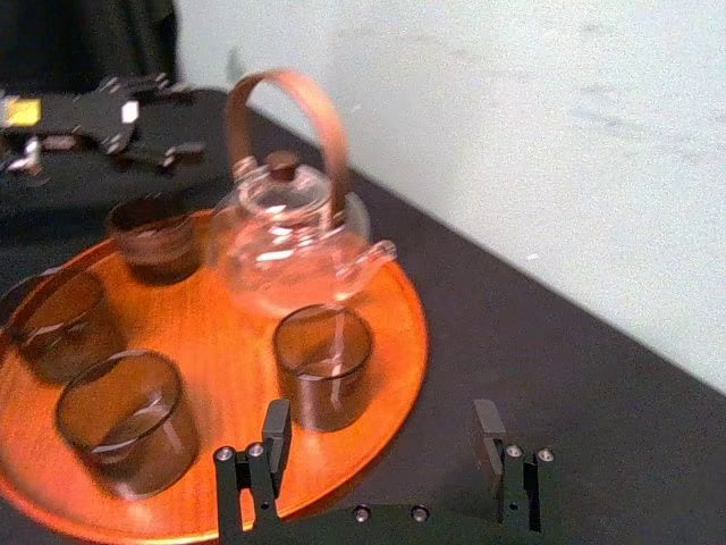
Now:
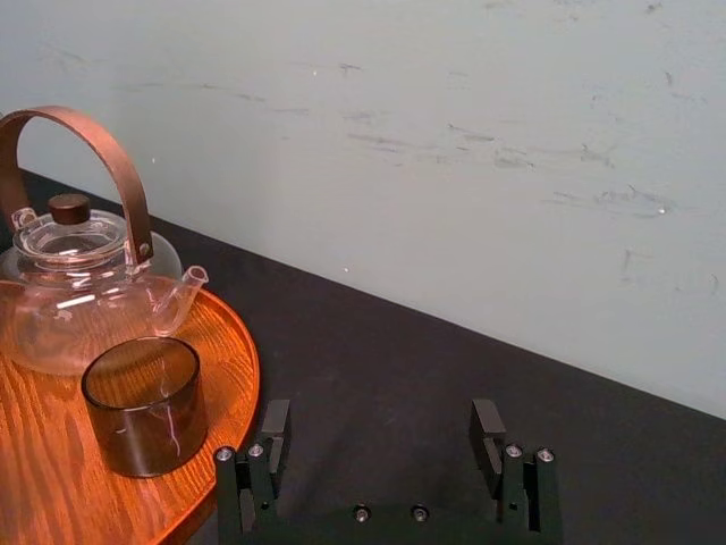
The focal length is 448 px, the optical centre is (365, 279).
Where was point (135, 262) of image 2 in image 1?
[330, 227]
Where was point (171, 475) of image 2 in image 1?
[333, 435]
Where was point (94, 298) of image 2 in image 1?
[291, 254]
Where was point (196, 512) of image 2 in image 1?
[347, 483]
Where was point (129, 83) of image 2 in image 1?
[349, 31]
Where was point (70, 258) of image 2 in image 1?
[277, 214]
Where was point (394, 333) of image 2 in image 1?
[575, 342]
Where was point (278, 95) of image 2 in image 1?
[498, 56]
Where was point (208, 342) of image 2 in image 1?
[384, 310]
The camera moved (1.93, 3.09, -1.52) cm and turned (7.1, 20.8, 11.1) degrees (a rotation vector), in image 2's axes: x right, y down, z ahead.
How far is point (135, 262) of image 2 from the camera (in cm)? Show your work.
Same point in image 1: (330, 227)
Lens distortion: small
With the camera's turn undone = (330, 227) rotated by (-7.1, -20.8, -11.1) degrees = (150, 306)
Parallax in y = 306 − 262 = 44 px
Pixels from centre = 306 − 279 = 27 px
Depth = (focal length × move down − pixels from centre × move ahead) ÷ parallax = (448 × 3.09 − 27 × (-1.52)) ÷ 44 = (1384.32 − (-41.04)) ÷ 44 = 1425.36 ÷ 44 = 32.4 cm
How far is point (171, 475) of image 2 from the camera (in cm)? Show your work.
Same point in image 1: (333, 435)
Lens distortion: small
With the camera's turn undone = (333, 435) rotated by (-7.1, -20.8, -11.1) degrees = (194, 539)
Parallax in y = 539 − 475 = 64 px
Pixels from centre = 539 − 279 = 260 px
Depth = (focal length × move down − pixels from centre × move ahead) ÷ parallax = (448 × 3.09 − 260 × (-1.52)) ÷ 64 = (1384.32 − (-395.2)) ÷ 64 = 1779.52 ÷ 64 = 27.8 cm
